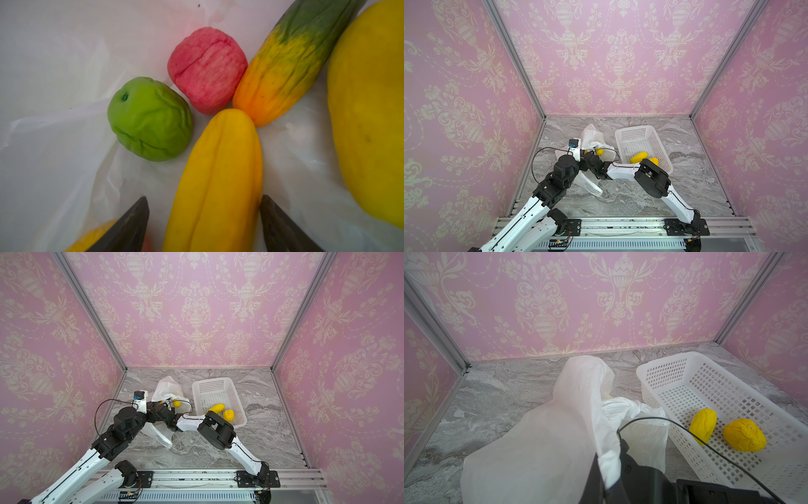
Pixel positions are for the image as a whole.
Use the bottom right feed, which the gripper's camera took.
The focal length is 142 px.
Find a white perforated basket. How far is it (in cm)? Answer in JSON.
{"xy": [666, 361], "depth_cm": 43.8}
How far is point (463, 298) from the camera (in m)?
0.424
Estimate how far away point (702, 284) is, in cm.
56.7
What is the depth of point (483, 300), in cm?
44.0
